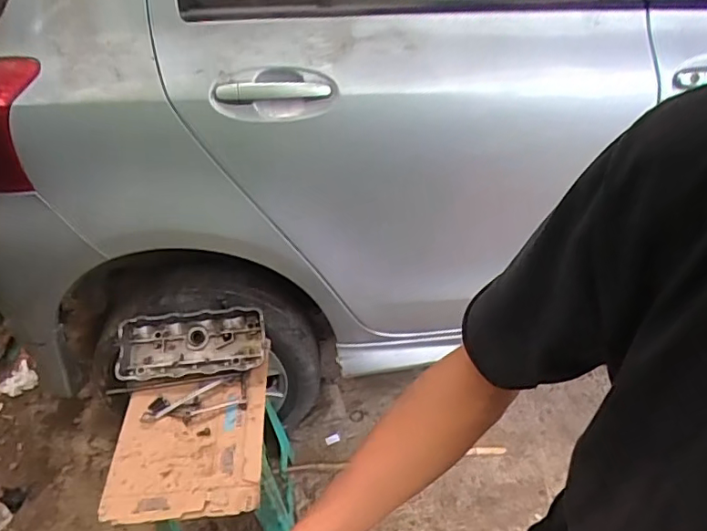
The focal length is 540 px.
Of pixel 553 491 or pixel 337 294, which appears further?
pixel 553 491

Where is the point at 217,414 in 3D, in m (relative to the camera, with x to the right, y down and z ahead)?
(-0.277, 0.303, 1.106)

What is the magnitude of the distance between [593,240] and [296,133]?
0.802 m

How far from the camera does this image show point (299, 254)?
3.902 feet

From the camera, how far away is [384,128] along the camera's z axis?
1.074 m

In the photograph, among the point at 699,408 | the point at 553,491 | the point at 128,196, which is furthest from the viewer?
the point at 553,491

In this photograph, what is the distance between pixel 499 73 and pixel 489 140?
17.7 centimetres

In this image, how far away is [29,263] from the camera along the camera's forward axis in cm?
117.8

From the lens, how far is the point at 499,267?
141.2cm

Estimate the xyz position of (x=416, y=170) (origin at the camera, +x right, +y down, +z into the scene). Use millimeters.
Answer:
(138, -207, 1181)

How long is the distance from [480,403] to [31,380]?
5.415ft

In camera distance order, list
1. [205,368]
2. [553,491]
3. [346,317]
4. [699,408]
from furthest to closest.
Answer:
[553,491]
[346,317]
[205,368]
[699,408]

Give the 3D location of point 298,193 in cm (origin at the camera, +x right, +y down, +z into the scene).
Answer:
(-11.3, -14.6, 111.2)

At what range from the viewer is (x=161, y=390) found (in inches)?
45.36

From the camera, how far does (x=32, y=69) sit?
3.387ft

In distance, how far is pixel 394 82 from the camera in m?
1.007

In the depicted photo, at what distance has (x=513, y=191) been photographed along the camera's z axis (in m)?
1.322

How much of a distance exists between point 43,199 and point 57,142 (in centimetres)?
14.8

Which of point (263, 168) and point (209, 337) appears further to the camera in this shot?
point (209, 337)

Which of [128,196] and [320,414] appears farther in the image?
[320,414]

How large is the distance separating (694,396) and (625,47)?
103.2cm

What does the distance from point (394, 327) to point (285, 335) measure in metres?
0.266

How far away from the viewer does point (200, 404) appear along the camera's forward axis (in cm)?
112.9
